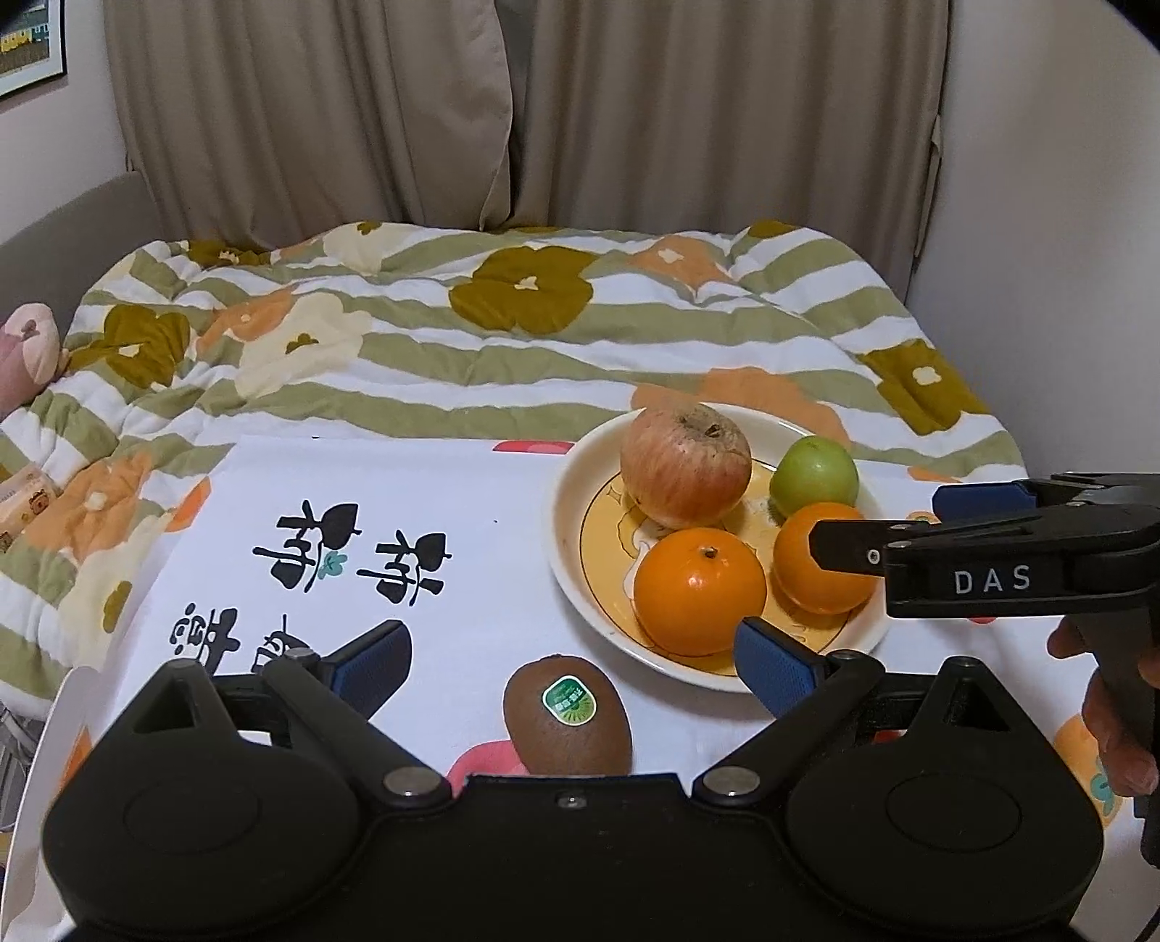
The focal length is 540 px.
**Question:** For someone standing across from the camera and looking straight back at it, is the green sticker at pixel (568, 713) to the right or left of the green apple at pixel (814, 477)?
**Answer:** Right.

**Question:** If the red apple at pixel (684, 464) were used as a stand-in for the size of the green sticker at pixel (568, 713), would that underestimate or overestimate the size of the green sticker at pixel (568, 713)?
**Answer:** Overestimate.

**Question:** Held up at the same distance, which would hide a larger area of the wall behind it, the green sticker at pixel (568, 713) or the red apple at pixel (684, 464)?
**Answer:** The red apple.

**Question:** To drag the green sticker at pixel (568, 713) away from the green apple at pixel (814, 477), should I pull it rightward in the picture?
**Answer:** No.

